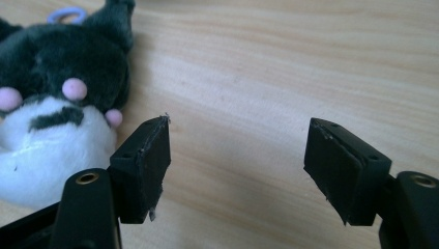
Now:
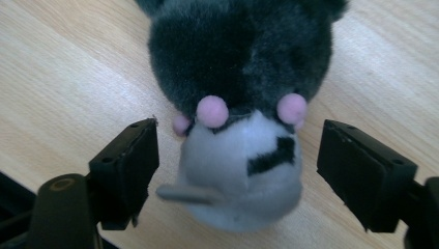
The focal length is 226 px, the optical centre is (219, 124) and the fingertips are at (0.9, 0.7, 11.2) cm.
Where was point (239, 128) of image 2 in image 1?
[29, 105]
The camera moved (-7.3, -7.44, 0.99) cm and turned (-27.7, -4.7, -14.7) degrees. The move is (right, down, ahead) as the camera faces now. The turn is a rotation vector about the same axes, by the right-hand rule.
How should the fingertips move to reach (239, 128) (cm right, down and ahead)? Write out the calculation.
In image 1: (29, 105)
Lens distortion: small
Without the rotation = (29, 105) rotated by (27.7, 4.7, 14.7) degrees = (47, -71)
Parallax in y = -71 - 128 = -199 px
Pixels from centre = -71 - 124 = -195 px
Depth = (focal length * move down - pixels from centre * move ahead) / parallax = (226 * (-7.44) - (-195) * 0.99) / (-199) = (-1681.44 - (-193.05)) / (-199) = -1488.39 / (-199) = 7.5 cm
Right of the camera = (x - centre x) * depth / focal length = (239 - 219) * 7.5 / 226 = 0.7 cm
Down from the camera = (y - centre y) * depth / focal length = (128 - 124) * 7.5 / 226 = 0.1 cm
From the fingertips = (right, down, depth) - fingertips = (0.7, 0.1, 7.5) - (0.9, 0.7, 11.2) = (-0.2, -0.6, -3.7) cm
Would the fingertips close on that exact spot? maybe
